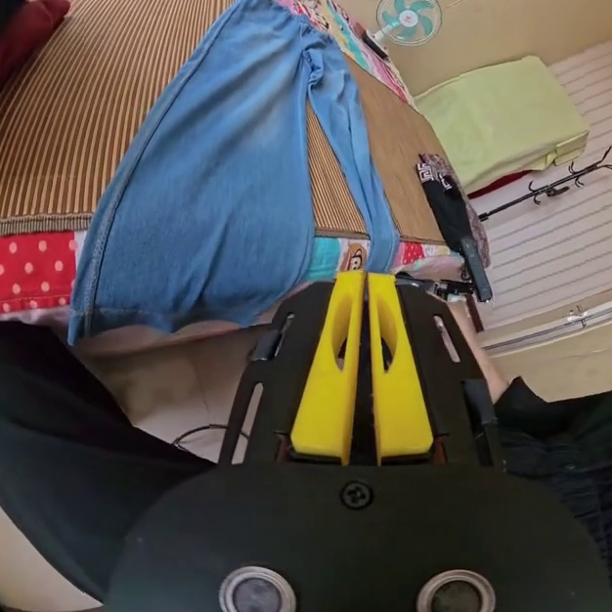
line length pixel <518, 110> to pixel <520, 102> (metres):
0.08
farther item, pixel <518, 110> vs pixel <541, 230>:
pixel <541, 230>
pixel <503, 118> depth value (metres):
1.34
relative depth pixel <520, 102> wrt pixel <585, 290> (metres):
-0.22
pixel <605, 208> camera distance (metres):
1.18
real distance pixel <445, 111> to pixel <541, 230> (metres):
1.28
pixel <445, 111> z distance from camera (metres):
1.59
